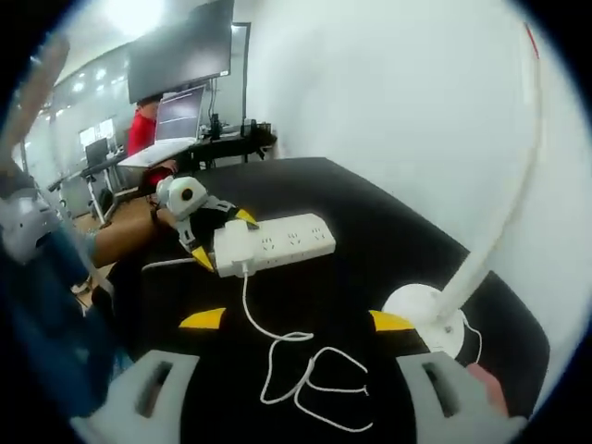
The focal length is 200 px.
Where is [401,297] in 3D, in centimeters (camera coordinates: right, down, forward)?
(15.4, 11.0, 24.5)

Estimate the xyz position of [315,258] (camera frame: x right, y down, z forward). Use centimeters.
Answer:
(3.1, 6.0, 33.0)

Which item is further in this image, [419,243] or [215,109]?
[215,109]

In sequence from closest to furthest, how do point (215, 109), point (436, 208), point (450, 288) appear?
point (450, 288) → point (436, 208) → point (215, 109)

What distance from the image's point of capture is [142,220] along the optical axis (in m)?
0.32

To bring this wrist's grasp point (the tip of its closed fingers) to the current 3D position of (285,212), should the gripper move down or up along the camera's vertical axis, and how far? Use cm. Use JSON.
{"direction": "up", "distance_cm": 8.1}

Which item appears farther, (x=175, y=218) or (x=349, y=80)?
(x=349, y=80)

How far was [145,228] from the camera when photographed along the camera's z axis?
31.8 centimetres

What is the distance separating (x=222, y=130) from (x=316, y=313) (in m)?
1.75

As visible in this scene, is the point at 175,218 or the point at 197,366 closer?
the point at 197,366

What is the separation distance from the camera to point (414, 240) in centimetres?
38.4

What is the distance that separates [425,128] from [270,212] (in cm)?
48.4

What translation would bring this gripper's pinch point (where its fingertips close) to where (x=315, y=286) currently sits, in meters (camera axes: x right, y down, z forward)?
(0.015, 0.039, 0.152)

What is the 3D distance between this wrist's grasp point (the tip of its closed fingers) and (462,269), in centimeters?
17.7

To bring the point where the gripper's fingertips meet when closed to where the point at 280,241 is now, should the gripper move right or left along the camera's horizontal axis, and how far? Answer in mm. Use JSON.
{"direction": "left", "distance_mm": 39}

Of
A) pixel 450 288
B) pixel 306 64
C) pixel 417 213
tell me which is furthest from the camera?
pixel 306 64

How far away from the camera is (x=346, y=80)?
62.5 cm

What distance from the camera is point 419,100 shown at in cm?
39.2

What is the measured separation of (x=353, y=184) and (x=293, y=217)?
34.0 centimetres

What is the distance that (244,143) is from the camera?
134.9 cm

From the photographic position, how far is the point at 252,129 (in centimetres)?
133.0

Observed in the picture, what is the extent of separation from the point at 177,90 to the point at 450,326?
3.770 ft

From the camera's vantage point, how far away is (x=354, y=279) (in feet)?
0.96

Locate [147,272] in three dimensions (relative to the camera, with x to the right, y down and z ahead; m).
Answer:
(-0.269, 0.088, 0.265)

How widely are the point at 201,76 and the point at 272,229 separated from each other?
64.2 centimetres

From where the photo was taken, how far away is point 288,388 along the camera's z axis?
154 millimetres

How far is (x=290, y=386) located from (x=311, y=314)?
102 millimetres
